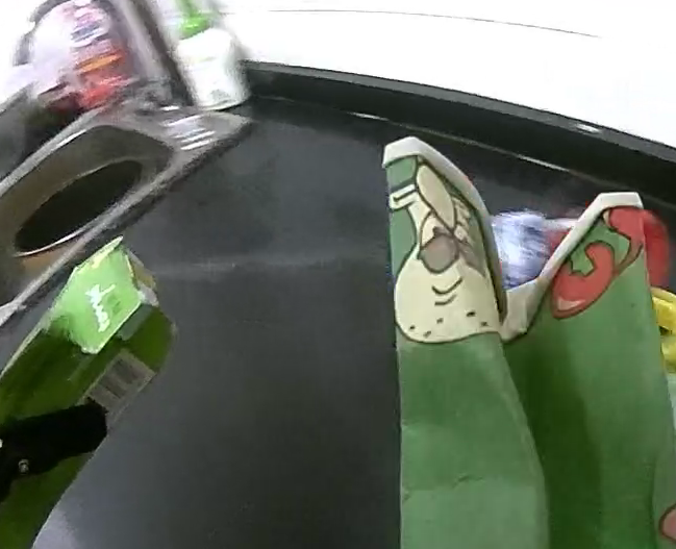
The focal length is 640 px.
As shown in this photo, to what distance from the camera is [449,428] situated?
95mm

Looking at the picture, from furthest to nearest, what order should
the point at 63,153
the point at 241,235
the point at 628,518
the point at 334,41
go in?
the point at 63,153, the point at 334,41, the point at 241,235, the point at 628,518

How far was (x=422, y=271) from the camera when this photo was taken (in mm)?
106

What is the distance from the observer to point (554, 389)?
0.100 meters

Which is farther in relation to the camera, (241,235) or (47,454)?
(241,235)

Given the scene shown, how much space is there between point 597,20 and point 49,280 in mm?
560

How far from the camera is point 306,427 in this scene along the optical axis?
371mm

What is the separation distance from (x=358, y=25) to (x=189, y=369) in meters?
0.362

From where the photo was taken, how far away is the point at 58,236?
2.674ft

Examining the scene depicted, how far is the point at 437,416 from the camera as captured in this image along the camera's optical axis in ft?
0.319

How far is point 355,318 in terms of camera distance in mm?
427

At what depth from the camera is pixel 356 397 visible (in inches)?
14.77

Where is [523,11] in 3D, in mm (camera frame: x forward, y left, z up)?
(444, -123, 204)

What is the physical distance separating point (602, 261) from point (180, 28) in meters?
0.780

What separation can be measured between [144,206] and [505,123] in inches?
15.23

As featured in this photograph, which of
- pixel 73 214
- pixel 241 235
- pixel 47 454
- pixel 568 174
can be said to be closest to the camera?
pixel 47 454

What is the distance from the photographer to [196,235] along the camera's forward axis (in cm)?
58.7

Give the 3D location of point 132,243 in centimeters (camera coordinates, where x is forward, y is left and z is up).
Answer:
(62.5, 20.9, 3.9)

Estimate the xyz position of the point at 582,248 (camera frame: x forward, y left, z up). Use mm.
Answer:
(105, -42, 5)

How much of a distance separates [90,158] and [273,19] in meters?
0.443

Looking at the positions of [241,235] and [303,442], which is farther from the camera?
[241,235]

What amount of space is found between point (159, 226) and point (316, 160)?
0.545ft

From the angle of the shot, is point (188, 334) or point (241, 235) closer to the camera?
point (188, 334)
